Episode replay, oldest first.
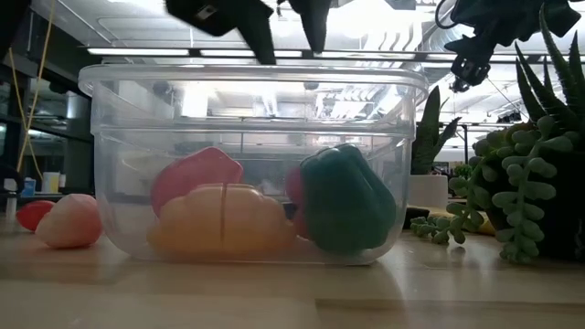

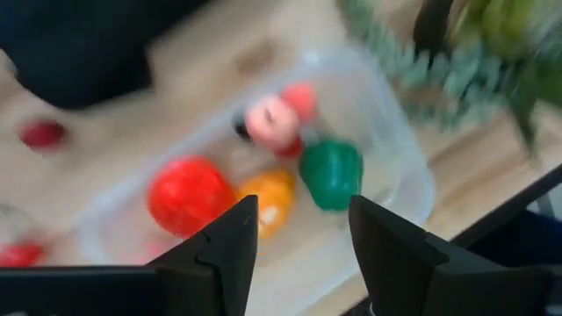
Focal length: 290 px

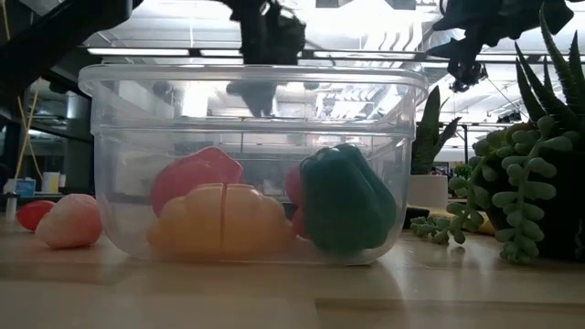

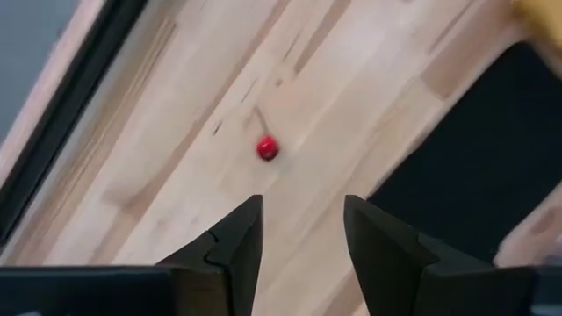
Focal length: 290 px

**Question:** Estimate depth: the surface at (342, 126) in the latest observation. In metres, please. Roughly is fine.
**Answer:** Roughly 0.28 meters.

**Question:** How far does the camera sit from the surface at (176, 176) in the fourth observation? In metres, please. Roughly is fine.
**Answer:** Roughly 0.28 meters.

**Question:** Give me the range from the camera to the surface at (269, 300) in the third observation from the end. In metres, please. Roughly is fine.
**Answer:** Roughly 0.26 meters.

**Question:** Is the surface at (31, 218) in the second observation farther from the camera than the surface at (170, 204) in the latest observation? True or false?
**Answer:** False.

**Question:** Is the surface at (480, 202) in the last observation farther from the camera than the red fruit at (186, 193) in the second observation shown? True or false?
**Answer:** True.

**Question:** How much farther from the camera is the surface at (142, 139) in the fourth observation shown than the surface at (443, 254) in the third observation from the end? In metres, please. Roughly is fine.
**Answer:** 0.21 meters.

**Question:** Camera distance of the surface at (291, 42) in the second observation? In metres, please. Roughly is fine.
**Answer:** Roughly 0.21 meters.

